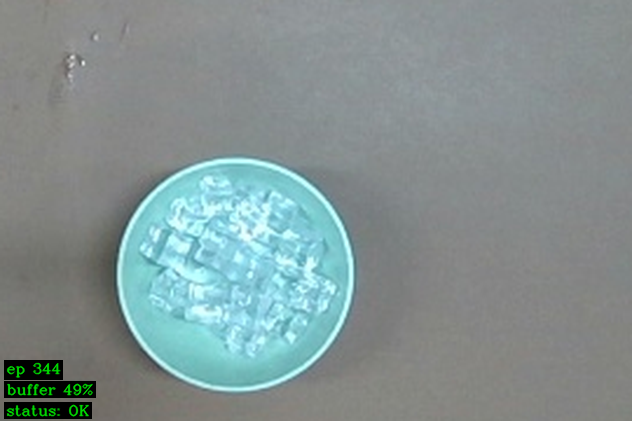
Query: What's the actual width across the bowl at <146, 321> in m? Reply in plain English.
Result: Edge to edge, the bowl at <146, 321> spans 0.139 metres.
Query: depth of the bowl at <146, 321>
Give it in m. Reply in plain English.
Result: From the viewpoint of this photo, the bowl at <146, 321> is 0.542 metres away.
